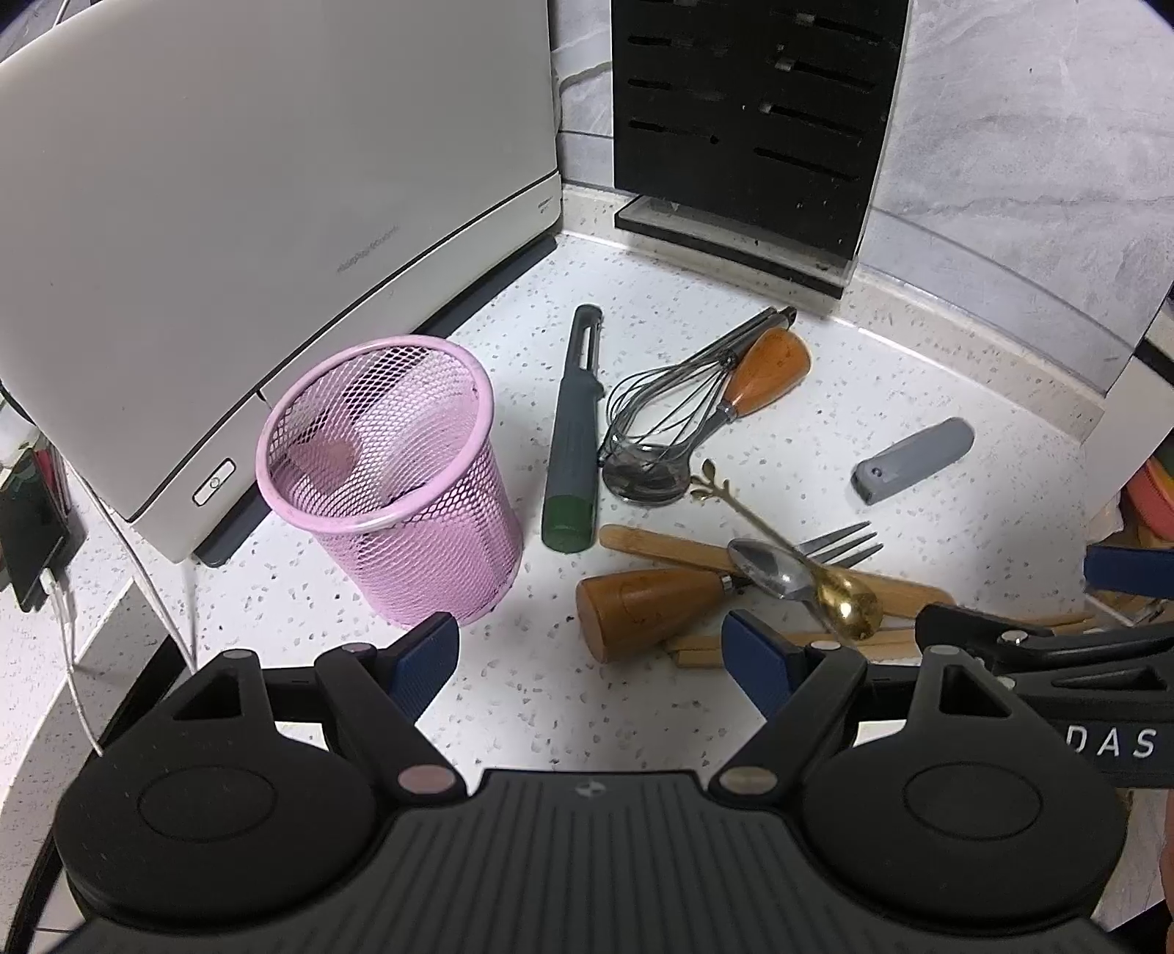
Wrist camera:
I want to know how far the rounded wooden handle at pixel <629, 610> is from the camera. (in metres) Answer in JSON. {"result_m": 0.208}
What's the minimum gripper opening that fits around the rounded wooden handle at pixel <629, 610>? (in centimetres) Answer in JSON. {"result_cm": 2.9}
